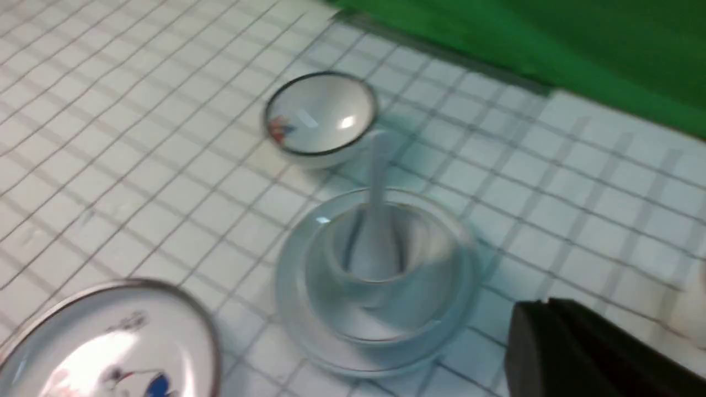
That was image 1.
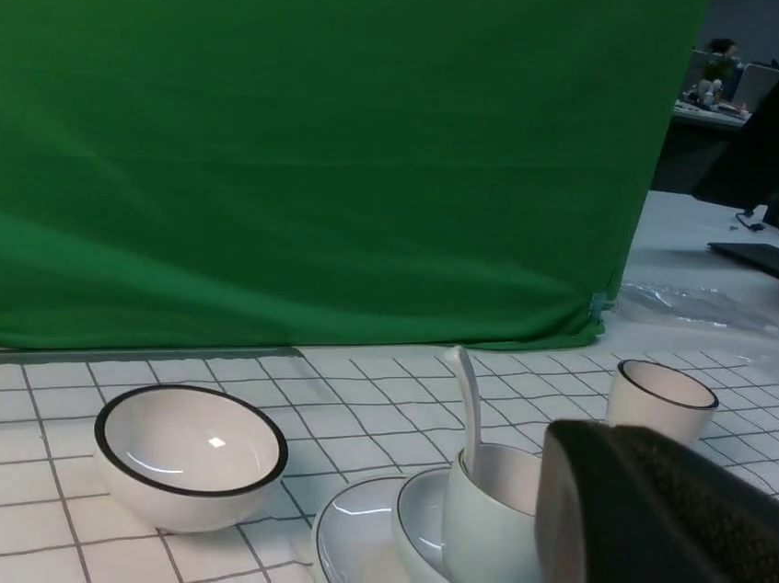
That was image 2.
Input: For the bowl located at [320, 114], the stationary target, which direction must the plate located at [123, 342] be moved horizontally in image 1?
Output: right
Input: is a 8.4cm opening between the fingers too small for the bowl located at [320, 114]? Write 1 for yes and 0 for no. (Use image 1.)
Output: 1
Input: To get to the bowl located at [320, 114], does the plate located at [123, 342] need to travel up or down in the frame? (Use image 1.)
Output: up
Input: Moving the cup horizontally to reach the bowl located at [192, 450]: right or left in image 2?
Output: left
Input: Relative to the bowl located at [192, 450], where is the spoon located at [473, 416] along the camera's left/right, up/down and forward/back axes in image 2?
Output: 16.2cm to the right, 3.2cm up and 5.4cm back
